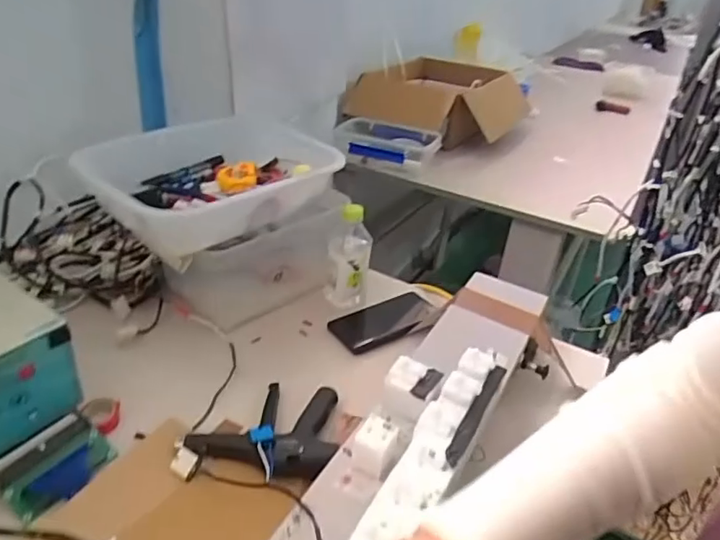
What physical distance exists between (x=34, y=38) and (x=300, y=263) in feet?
2.370

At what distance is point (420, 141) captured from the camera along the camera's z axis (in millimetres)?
1554

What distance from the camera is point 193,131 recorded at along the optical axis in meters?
0.862

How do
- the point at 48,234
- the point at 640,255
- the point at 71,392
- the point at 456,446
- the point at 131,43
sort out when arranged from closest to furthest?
the point at 456,446
the point at 71,392
the point at 48,234
the point at 131,43
the point at 640,255

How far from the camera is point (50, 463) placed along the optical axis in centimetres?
57.1

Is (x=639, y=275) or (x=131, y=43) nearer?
(x=131, y=43)

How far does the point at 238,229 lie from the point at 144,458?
29.4 centimetres

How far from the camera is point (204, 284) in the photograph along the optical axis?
2.786 feet

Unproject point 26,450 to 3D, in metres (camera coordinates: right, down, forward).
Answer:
(-0.344, 0.186, 0.572)

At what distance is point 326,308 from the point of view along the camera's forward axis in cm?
85.9

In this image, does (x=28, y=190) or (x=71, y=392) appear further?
(x=28, y=190)

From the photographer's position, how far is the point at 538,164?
1786 millimetres

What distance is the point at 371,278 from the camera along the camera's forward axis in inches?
35.98

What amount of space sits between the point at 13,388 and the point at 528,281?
112.9cm

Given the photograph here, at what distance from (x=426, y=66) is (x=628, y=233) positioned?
3.126 ft

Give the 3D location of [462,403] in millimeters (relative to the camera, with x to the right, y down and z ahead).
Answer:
(101, 132, 554)

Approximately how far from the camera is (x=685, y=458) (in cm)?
37.6

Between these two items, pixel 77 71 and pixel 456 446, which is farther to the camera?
pixel 77 71

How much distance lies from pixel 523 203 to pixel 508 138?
0.242 m

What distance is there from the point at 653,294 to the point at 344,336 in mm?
744

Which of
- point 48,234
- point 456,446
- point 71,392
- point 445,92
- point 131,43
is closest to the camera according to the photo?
point 456,446

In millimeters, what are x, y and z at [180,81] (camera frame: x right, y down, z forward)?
(-346, -365, 1060)

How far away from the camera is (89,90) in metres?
1.149
